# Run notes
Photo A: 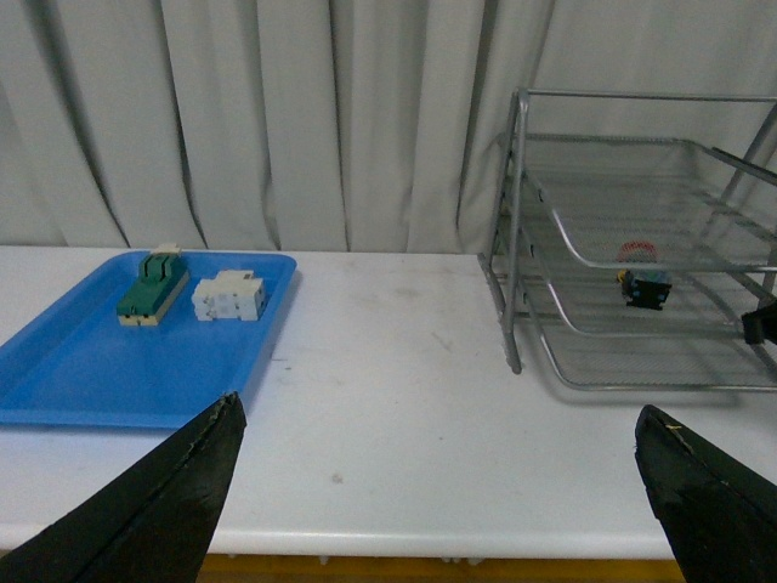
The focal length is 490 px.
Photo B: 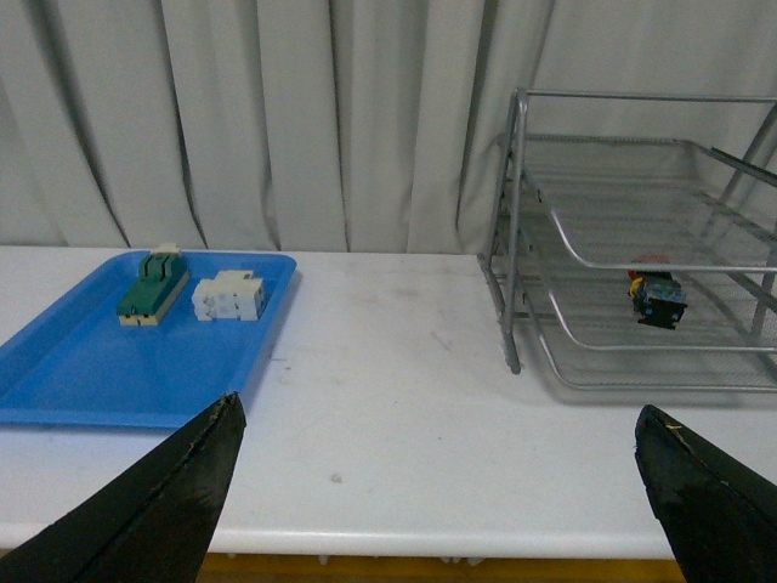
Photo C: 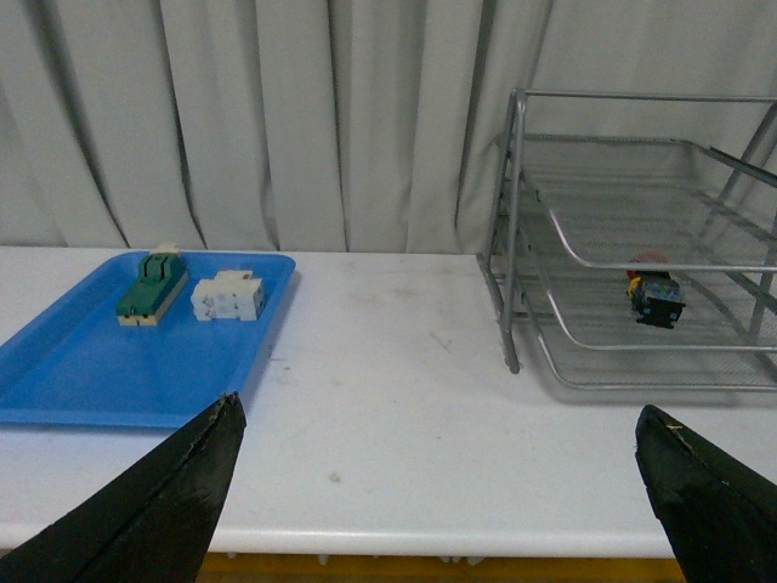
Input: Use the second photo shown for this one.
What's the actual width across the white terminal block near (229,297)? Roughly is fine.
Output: roughly 8 cm
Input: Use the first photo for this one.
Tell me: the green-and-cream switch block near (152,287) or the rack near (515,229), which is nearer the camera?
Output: The rack, by the look of it.
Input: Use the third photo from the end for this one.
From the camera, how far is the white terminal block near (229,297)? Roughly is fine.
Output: Roughly 57 cm.
